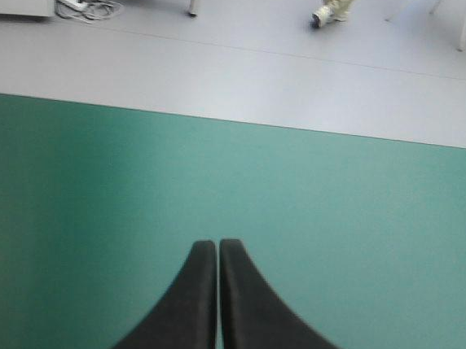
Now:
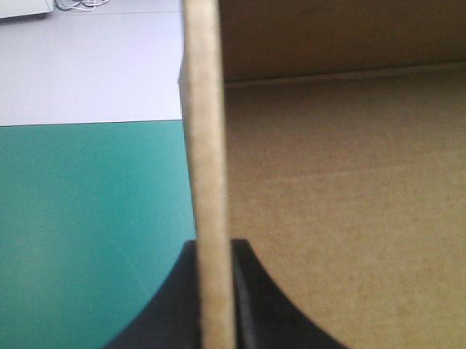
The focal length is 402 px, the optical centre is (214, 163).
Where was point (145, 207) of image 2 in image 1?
[259, 209]
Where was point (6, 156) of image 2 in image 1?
[108, 132]
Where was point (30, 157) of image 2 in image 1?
[133, 138]
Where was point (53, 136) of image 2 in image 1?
[155, 121]
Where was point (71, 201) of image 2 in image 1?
[182, 190]
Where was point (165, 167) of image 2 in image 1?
[273, 172]
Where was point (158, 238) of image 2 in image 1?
[278, 244]
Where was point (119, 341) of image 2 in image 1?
on the gripper
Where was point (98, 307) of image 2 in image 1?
hidden
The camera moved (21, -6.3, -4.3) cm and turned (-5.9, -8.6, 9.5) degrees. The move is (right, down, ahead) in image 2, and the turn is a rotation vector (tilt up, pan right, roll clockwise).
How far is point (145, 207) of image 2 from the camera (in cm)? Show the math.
In image 1: (259, 209)
Lens distortion: small
With the camera's turn undone = (259, 209) rotated by (5.9, 8.6, -9.5) degrees = (325, 155)
Parallax in x = 325 - 145 = 180 px
Pixels from centre = 325 - 214 = 111 px
Depth = (focal length * move right - pixels from centre * move ahead) / parallax = (402 * 21 - 111 * (-4.3)) / 180 = (8442 - (-477.3)) / 180 = 8919.3 / 180 = 49.6 cm
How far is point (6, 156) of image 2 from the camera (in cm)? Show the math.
In image 1: (108, 132)
Lens distortion: small
With the camera's turn undone = (108, 132) rotated by (5.9, 8.6, -9.5) degrees = (163, 104)
Parallax in x = 163 - 6 = 157 px
Pixels from centre = 163 - 214 = -51 px
Depth = (focal length * move right - pixels from centre * move ahead) / parallax = (402 * 21 - (-51) * (-4.3)) / 157 = (8442 - 219.3) / 157 = 8222.7 / 157 = 52.4 cm
